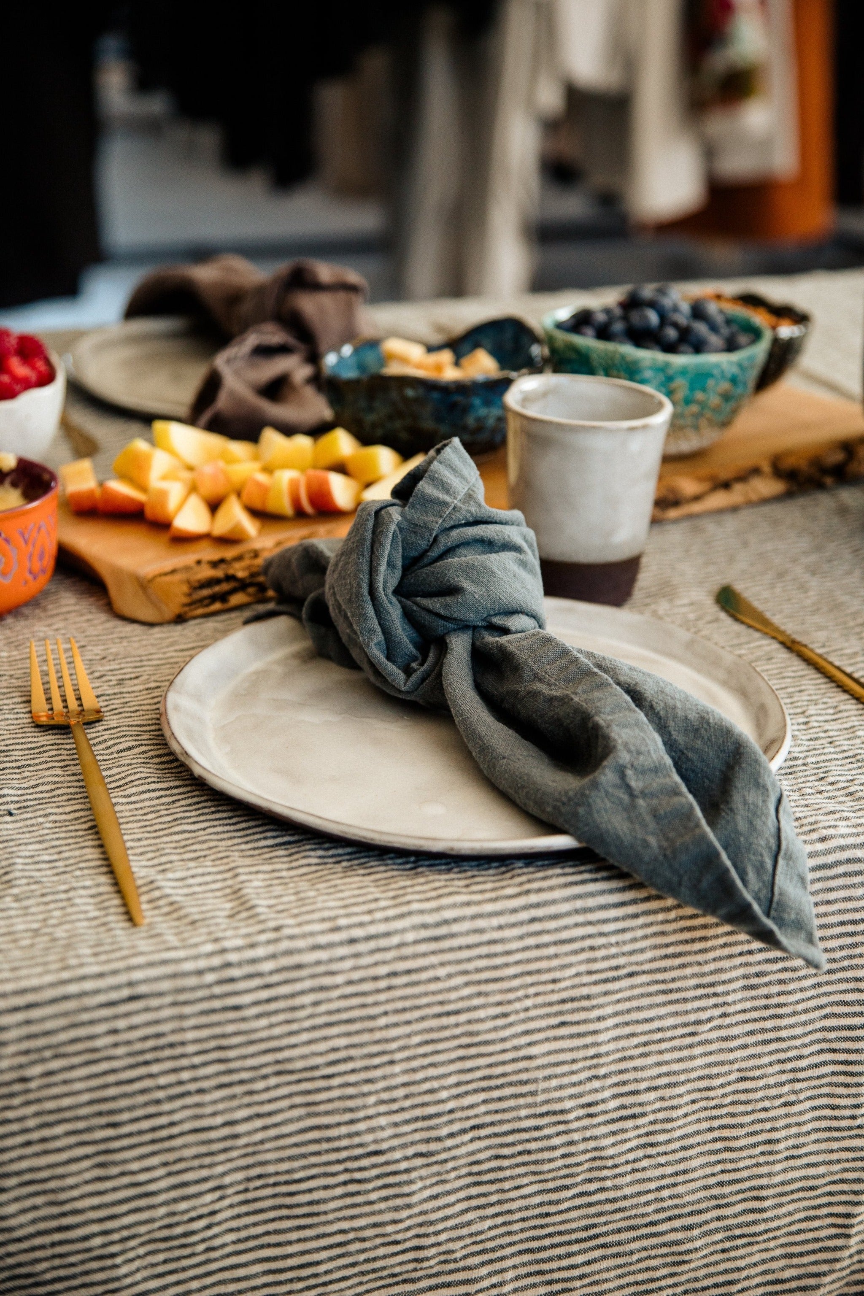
Q1. Okay, and how long is the white ceramic cup at (584, 477)?
A. 536 millimetres B. 115 millimetres C. 248 millimetres D. 53 millimetres
A1. B

Q2. To pick up the brown linen napkin at (260, 336), how wide is it across?
A. 245 millimetres B. 132 millimetres
A2. B

Q3. For a 50 millimetres opening, is the blue glazed bowl at (673, 376) narrow enough?
A. Yes B. No
A3. B

Q4. Of the white ceramic cup at (584, 477) and the blue glazed bowl at (673, 376), which one is farther from the camera?
A. the blue glazed bowl B. the white ceramic cup
A4. A

Q5. In the real world, how wide is the white ceramic cup at (584, 477)?
A. 74 millimetres B. 137 millimetres
A5. A

Q6. How long does the white ceramic plate at (395, 744) measure from end to end?
A. 86 millimetres B. 151 millimetres C. 266 millimetres D. 49 millimetres
A6. C

Q7. Who's farther from the camera here, the white ceramic plate at (395, 744) or the brown linen napkin at (260, 336)?
A. the white ceramic plate B. the brown linen napkin
A7. B

